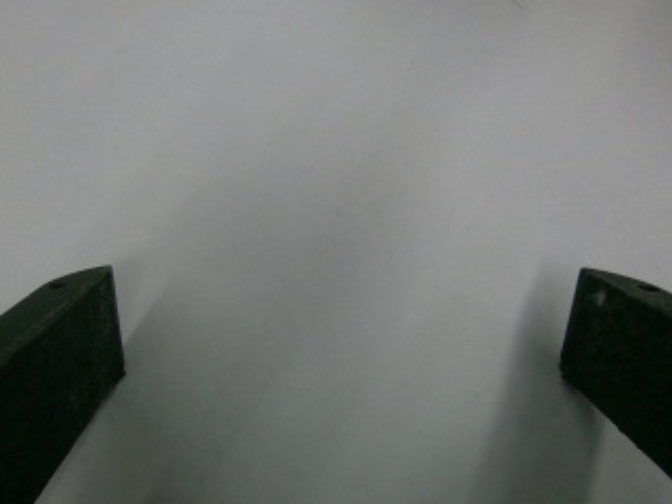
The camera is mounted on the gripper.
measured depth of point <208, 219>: 11 cm
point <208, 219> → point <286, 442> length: 5 cm
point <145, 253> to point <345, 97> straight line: 7 cm
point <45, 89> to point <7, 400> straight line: 10 cm
